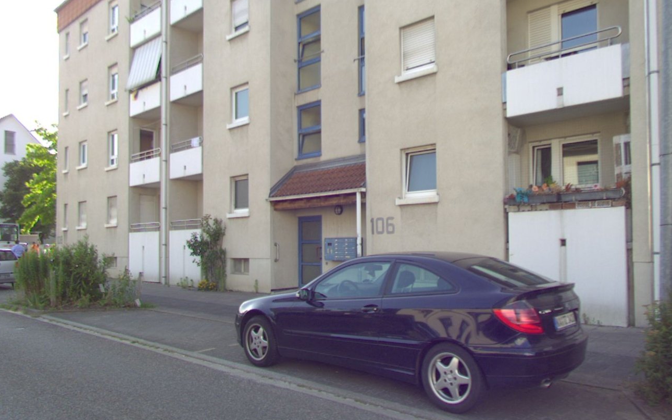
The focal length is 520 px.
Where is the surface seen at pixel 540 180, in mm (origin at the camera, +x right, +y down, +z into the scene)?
(4475, -623, 11288)

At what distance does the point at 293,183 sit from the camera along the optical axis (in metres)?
15.3

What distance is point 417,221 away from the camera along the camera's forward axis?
11.5 m

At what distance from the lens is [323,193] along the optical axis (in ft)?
44.7

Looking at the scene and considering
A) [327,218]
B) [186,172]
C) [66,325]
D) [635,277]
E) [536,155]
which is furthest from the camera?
[186,172]

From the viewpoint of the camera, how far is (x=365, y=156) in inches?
495

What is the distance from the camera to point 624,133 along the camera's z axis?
9837 mm

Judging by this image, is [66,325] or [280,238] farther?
[280,238]

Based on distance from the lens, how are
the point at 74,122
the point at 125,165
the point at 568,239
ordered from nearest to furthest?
1. the point at 568,239
2. the point at 125,165
3. the point at 74,122

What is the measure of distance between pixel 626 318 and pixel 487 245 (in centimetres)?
272

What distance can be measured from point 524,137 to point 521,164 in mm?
557

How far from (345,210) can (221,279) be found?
4.82 m

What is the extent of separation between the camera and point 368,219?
1375 cm

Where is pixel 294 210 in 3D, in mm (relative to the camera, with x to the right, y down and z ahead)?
(-1160, 23, 14503)

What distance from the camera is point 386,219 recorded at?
12.1m

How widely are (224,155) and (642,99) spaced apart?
11.8 meters

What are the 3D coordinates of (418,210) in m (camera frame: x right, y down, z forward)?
(1.82, 0.02, 11.49)

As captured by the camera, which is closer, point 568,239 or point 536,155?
point 568,239

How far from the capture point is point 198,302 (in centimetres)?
1471

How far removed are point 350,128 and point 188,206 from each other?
8207mm

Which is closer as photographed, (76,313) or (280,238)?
(76,313)

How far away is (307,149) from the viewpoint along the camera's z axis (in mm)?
16392

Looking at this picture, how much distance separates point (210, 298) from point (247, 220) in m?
2.55
